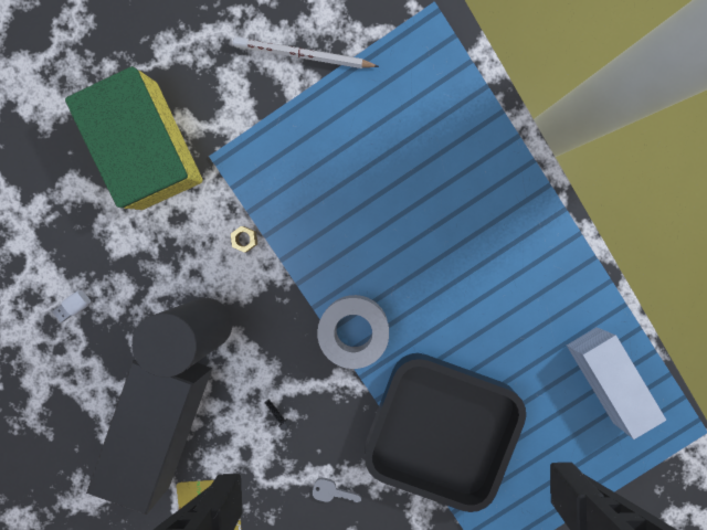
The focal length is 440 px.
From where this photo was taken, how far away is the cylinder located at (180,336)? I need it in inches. Approx. 12.5 inches.
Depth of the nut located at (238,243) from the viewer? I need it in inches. Approx. 15.1 inches.
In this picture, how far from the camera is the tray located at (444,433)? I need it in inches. Approx. 15.2 inches.
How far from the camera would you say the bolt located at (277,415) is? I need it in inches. Approx. 15.4 inches.
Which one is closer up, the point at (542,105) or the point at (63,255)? The point at (63,255).
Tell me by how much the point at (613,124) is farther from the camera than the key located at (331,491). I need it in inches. Approx. 8.4 inches.
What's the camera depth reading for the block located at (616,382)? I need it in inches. Approx. 13.6 inches.
